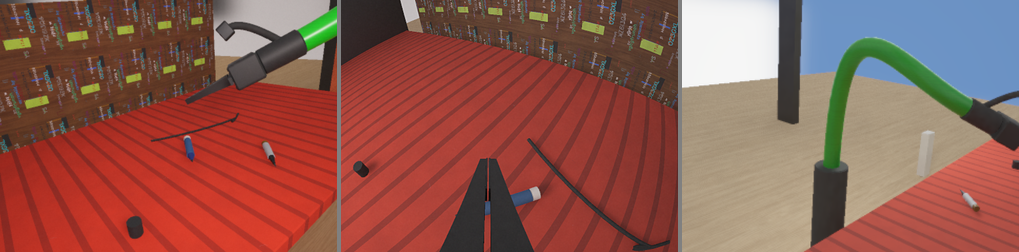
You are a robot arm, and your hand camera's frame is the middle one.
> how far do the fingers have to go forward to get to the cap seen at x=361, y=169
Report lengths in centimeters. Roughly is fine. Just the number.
9
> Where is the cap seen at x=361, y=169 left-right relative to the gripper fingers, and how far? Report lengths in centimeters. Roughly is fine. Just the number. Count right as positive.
-22
